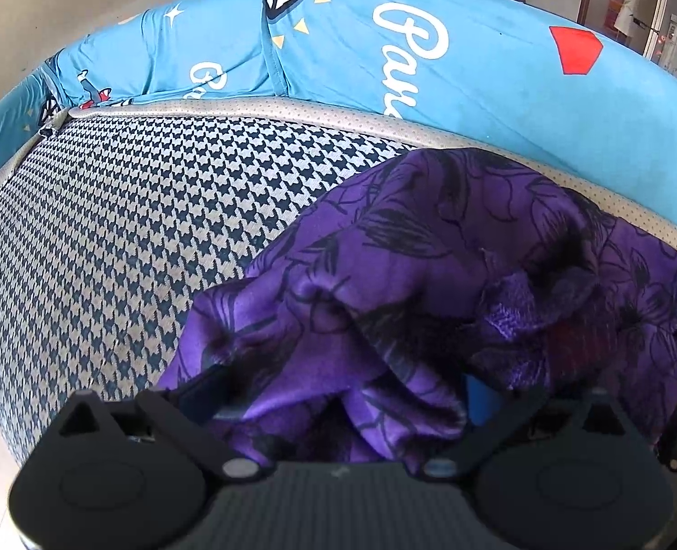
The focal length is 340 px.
What's the range from the camera to the light blue printed cover located at <355, 44>?
A) 56.6 cm B) 31.2 cm C) 186.2 cm D) 102.6 cm

B) 31.2 cm

which one is more distant the spot at <87, 407> or the houndstooth seat located at <128, 226>
A) the houndstooth seat located at <128, 226> B) the spot at <87, 407>

A) the houndstooth seat located at <128, 226>

Find the distance between the spot at <302, 85> and the camera.
A) 36.9 cm B) 67.9 cm

A) 36.9 cm

Can you tell me which is farther away, the spot at <134, 273> or the spot at <509, 325>?
A) the spot at <134, 273> B) the spot at <509, 325>

A) the spot at <134, 273>

